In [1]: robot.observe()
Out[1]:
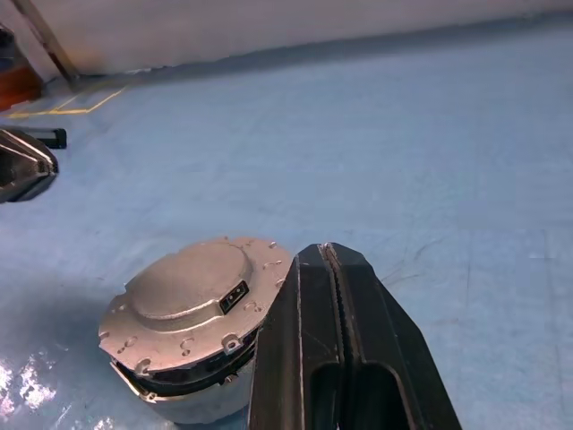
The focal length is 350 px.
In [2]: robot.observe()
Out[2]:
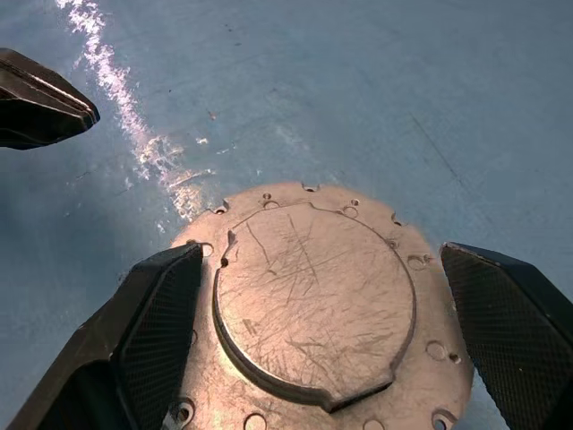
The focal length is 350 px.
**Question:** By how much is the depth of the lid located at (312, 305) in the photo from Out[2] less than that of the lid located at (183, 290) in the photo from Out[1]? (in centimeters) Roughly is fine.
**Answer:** 8 cm

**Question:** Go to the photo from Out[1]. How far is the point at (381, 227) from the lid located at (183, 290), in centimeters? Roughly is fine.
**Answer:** 14 cm

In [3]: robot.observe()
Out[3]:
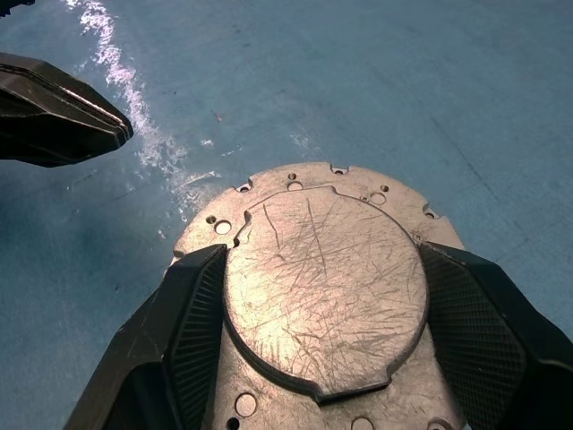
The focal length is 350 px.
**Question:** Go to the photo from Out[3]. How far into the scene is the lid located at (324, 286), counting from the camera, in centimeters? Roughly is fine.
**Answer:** 9 cm

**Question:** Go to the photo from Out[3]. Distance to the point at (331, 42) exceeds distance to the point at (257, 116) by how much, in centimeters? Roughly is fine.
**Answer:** 4 cm

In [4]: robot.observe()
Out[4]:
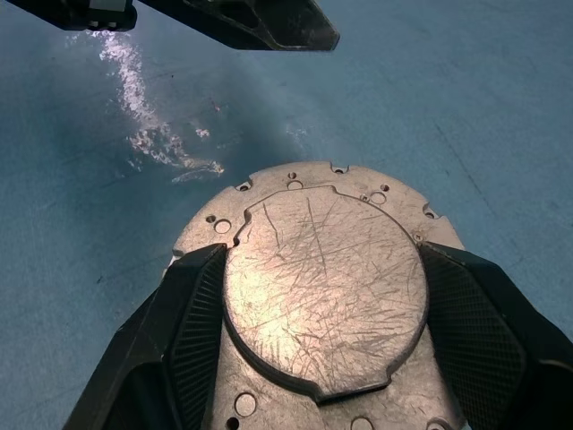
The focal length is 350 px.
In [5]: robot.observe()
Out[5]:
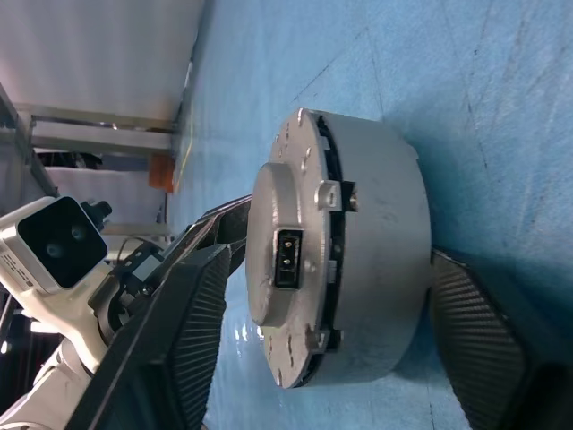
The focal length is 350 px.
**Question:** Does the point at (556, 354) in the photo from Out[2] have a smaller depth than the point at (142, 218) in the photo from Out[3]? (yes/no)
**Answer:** Yes

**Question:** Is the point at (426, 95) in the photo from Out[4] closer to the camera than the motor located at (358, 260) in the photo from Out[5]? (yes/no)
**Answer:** No

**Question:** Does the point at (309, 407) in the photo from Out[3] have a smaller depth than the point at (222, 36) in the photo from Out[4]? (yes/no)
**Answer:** Yes

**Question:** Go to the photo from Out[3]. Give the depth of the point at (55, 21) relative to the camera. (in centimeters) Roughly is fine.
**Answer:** 28 cm

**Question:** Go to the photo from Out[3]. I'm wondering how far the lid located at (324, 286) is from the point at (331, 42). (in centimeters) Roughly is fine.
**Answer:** 20 cm

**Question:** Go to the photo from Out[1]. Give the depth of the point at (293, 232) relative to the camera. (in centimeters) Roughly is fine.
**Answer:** 26 cm

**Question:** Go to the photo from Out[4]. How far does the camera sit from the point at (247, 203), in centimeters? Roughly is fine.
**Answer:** 12 cm

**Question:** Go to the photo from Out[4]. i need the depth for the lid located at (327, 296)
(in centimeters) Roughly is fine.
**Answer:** 9 cm

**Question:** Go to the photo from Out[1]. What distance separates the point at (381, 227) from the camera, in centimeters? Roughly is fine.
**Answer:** 24 cm

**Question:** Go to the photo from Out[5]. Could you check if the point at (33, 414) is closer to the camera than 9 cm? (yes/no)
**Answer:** No

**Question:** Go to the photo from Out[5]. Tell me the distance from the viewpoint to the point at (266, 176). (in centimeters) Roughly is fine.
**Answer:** 11 cm

